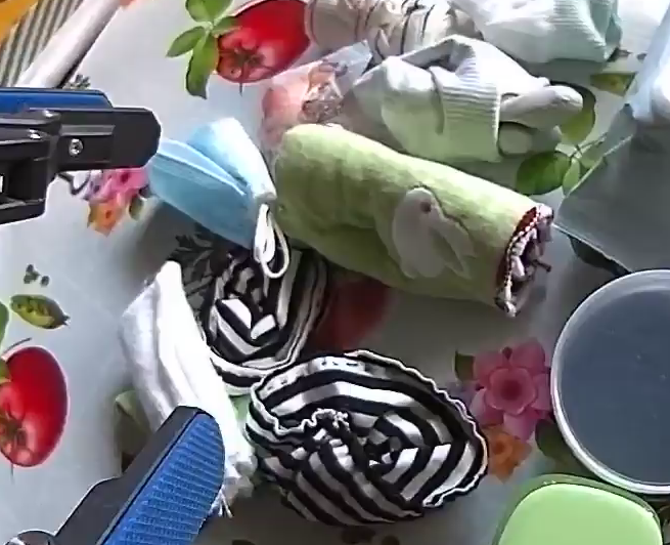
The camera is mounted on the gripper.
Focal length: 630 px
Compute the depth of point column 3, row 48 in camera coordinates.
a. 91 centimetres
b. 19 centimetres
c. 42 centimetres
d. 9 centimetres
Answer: c. 42 centimetres
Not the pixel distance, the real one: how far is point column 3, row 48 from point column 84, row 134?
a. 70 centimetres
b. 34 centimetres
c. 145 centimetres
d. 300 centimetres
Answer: b. 34 centimetres
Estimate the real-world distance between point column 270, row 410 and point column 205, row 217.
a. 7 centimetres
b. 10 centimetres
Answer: b. 10 centimetres
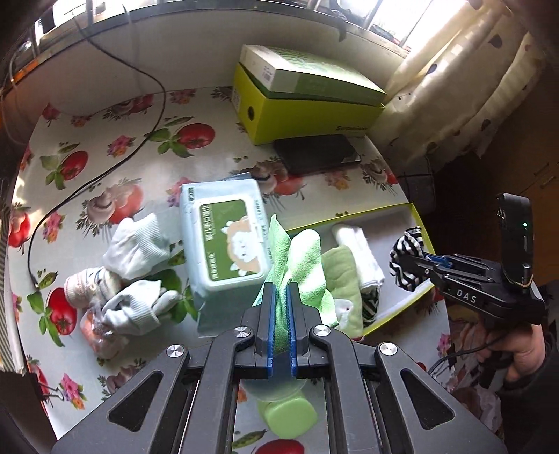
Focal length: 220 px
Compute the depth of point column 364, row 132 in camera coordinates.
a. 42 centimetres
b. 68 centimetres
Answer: a. 42 centimetres
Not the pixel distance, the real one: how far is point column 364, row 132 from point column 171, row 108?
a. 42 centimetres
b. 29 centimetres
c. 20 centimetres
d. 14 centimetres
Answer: a. 42 centimetres
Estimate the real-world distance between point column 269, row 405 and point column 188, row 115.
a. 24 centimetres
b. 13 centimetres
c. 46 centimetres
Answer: c. 46 centimetres
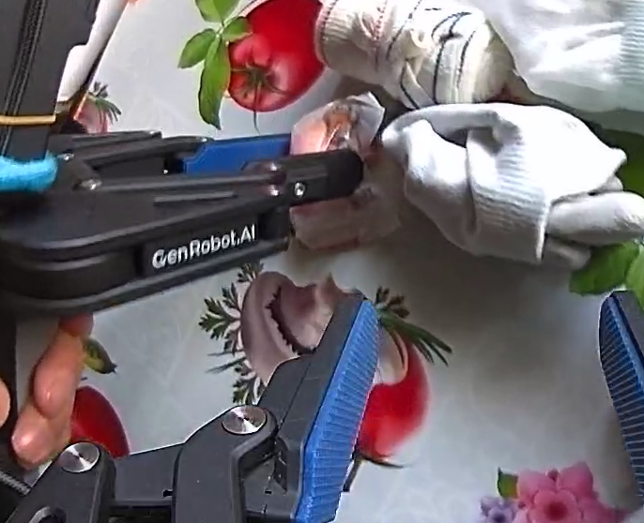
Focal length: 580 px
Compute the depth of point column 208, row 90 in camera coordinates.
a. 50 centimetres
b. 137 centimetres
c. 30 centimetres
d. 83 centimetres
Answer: c. 30 centimetres
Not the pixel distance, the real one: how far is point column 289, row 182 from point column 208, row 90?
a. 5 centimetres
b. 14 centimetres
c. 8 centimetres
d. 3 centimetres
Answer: b. 14 centimetres
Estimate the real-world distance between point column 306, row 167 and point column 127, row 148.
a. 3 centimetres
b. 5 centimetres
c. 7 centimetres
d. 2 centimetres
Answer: c. 7 centimetres
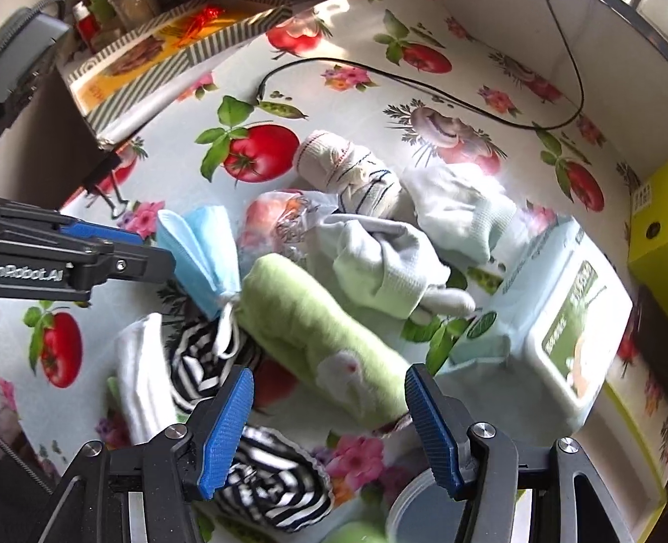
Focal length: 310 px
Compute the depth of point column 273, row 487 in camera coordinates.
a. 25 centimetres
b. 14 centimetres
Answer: b. 14 centimetres
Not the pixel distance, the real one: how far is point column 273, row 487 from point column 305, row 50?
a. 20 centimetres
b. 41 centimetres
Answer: b. 41 centimetres
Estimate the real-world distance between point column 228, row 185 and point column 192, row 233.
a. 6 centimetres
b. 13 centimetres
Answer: a. 6 centimetres
